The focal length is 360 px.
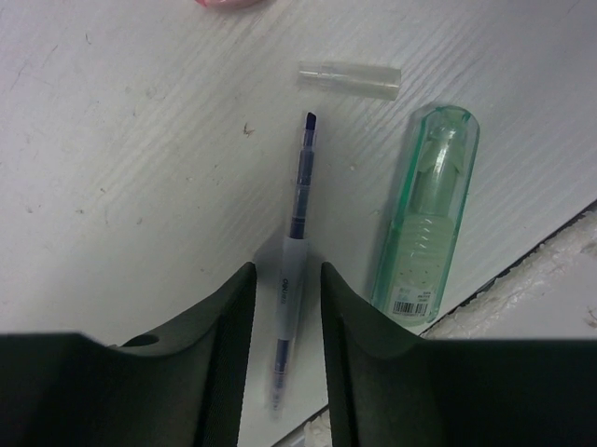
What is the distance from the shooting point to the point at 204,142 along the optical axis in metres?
0.131

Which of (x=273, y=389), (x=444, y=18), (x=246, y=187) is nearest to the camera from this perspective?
(x=444, y=18)

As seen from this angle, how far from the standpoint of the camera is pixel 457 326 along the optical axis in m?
0.156

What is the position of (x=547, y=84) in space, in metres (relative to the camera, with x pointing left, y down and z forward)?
(-0.082, -0.048, 0.121)

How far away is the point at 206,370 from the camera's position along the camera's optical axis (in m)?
0.066

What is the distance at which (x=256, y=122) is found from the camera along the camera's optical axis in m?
0.128

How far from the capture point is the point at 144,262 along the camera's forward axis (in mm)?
150

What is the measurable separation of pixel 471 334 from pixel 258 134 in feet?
0.397

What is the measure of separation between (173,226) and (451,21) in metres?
0.122

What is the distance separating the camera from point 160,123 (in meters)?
0.128

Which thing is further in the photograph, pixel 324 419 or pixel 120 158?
pixel 324 419

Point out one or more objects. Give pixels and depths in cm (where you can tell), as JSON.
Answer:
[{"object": "thin blue-tipped pen", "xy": [297, 205], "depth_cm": 13.7}, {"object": "white table", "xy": [140, 140], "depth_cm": 13.1}, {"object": "green capsule", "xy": [425, 214], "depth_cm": 12.9}, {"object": "clear cap", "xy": [351, 78]}]

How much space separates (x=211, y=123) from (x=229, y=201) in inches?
1.16

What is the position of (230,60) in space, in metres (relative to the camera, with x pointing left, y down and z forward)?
(0.024, -0.055, 0.120)

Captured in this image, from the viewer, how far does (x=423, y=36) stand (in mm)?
116

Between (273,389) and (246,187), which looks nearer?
(246,187)

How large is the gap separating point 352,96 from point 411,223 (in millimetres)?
49

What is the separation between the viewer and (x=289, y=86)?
0.123 metres
